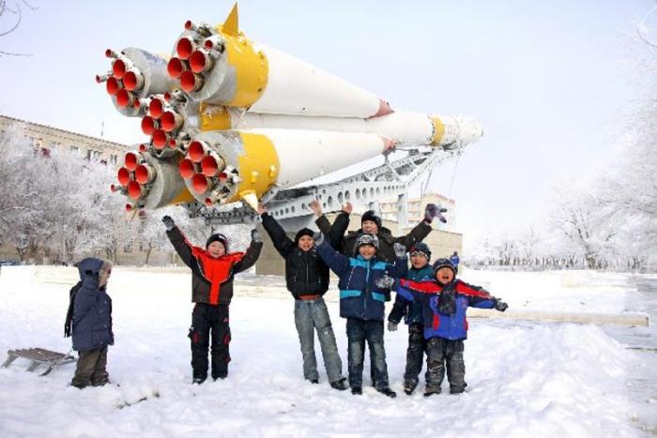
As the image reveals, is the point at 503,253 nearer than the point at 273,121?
No

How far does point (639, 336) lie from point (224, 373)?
6193 millimetres

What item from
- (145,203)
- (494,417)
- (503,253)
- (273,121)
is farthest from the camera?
(503,253)

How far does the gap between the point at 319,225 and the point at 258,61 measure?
2.63 meters

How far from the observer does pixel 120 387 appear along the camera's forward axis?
15.1 ft

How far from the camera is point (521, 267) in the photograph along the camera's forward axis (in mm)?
48656

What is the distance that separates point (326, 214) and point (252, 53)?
7.08 meters

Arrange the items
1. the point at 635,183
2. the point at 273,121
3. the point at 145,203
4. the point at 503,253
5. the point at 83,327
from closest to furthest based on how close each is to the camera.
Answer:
the point at 83,327 < the point at 145,203 < the point at 273,121 < the point at 635,183 < the point at 503,253

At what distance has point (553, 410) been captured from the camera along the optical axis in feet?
11.7

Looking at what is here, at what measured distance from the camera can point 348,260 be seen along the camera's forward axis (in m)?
4.96

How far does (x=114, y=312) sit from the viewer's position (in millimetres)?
9914

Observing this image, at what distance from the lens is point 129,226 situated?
33.2 meters

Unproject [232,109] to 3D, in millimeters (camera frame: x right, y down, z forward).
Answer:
(-1333, -1521, 6984)

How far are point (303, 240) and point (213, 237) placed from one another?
0.93m

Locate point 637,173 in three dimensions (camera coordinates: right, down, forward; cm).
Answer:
(1137, -166, 1853)

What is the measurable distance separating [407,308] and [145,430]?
2804mm

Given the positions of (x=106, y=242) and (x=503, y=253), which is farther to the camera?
(x=503, y=253)

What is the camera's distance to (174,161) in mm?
6367

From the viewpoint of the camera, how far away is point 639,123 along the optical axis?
13.8m

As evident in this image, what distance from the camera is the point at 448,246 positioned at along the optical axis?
2256 cm

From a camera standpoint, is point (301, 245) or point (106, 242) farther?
point (106, 242)

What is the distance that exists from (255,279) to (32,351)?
10.8 m

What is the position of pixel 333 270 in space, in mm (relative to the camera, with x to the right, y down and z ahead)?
(51, 508, 4965)
